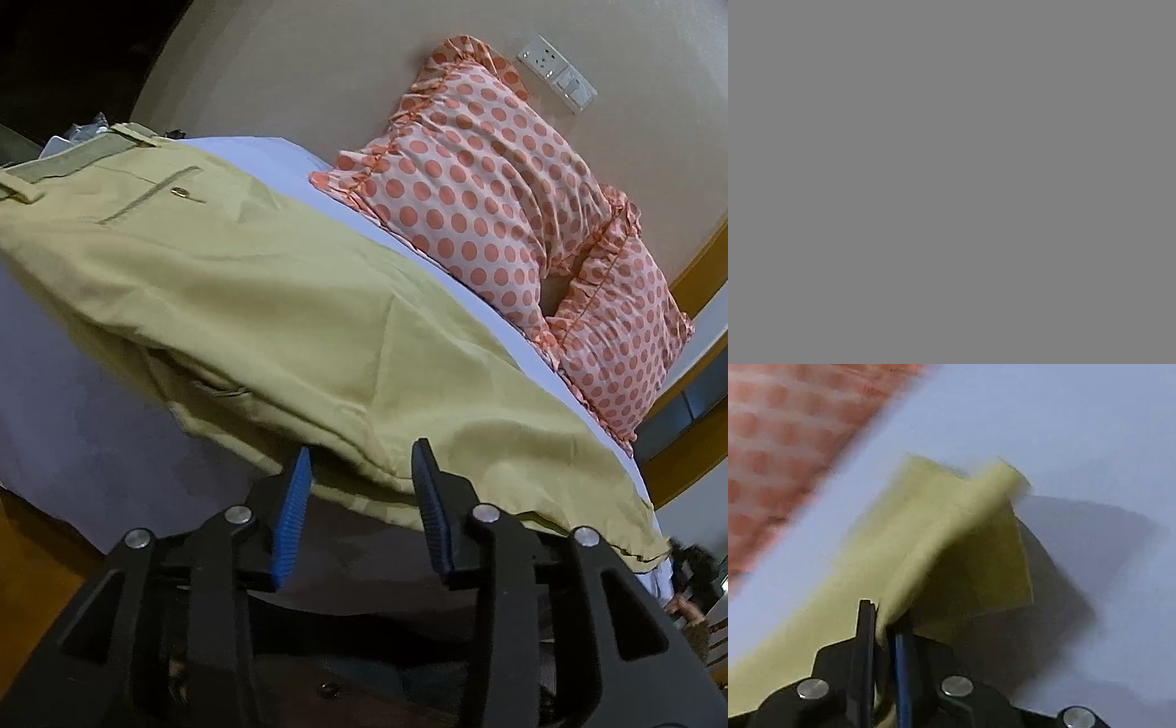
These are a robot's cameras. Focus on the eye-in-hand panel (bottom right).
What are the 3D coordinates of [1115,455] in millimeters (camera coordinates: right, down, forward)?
(73, -37, 159)

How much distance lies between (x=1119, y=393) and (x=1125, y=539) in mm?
92

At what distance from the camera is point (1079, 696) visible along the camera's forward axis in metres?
0.11

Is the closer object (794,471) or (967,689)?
(967,689)

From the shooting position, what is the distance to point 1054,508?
0.546ft

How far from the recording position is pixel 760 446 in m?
0.37

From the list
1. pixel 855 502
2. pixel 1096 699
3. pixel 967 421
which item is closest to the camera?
pixel 1096 699

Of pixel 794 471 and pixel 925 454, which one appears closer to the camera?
pixel 925 454

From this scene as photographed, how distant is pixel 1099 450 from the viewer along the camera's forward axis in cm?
16.8

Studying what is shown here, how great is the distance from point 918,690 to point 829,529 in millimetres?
244

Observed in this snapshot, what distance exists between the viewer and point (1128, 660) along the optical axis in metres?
0.11

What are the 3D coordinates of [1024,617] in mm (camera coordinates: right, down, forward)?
(27, 26, 143)

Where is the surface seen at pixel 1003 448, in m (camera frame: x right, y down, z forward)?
(0.031, -0.055, 0.220)

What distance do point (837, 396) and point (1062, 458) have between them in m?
0.31

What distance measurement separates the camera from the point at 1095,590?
13.0 cm

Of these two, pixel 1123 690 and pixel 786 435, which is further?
pixel 786 435

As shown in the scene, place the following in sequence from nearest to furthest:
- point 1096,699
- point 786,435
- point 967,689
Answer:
point 967,689 < point 1096,699 < point 786,435

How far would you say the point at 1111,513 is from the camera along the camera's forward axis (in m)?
0.14

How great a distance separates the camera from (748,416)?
14.07 inches

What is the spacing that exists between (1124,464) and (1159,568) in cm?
5.4

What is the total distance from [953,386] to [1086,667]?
0.29 meters

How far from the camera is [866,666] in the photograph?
9.2cm

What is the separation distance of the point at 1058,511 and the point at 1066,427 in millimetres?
56
